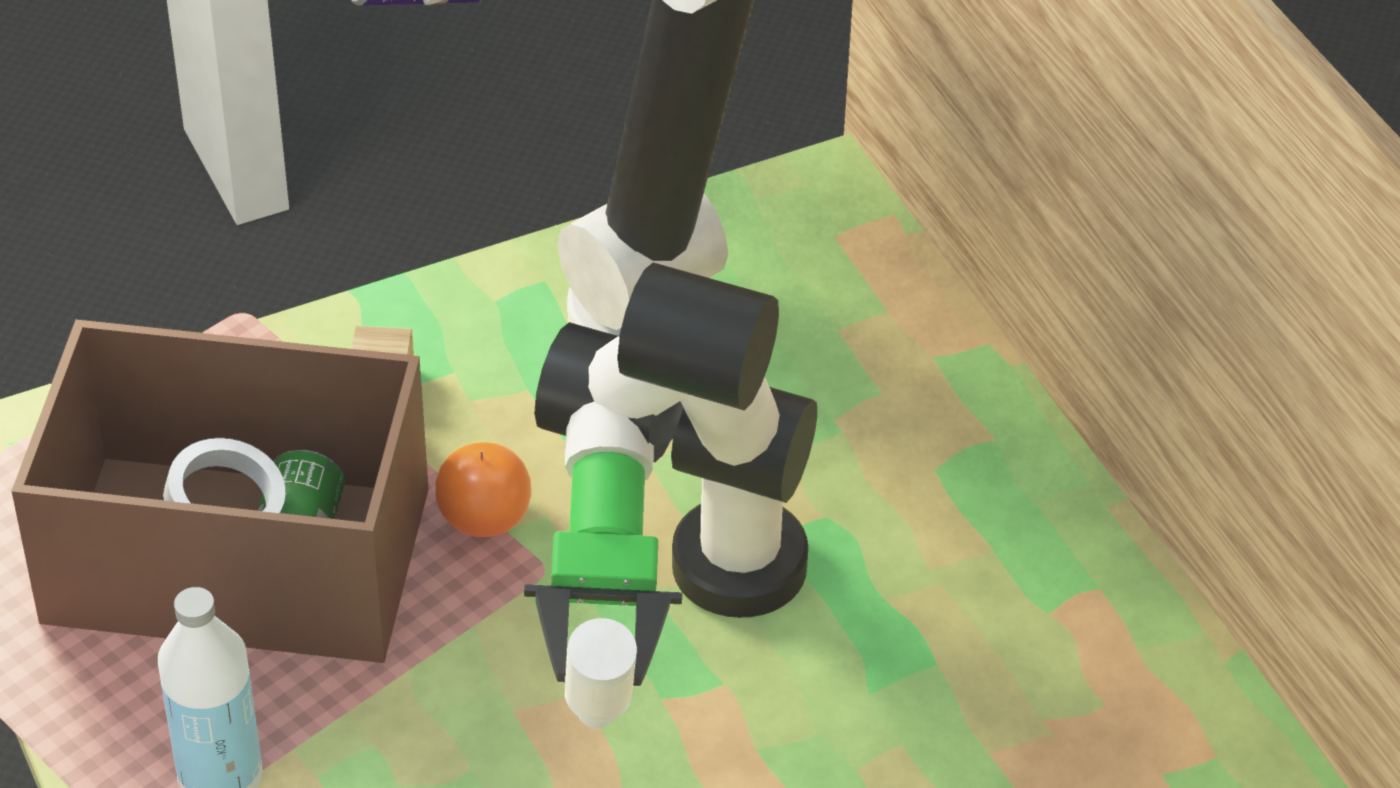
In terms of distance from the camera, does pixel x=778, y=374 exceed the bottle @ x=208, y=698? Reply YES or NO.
YES
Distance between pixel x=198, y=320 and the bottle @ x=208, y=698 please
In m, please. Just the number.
1.82
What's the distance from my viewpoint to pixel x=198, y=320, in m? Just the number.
4.26
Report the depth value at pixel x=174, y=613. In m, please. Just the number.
2.69
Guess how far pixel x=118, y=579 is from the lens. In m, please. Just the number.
2.67
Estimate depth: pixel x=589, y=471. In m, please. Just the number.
2.48
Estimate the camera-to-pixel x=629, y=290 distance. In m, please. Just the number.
2.85
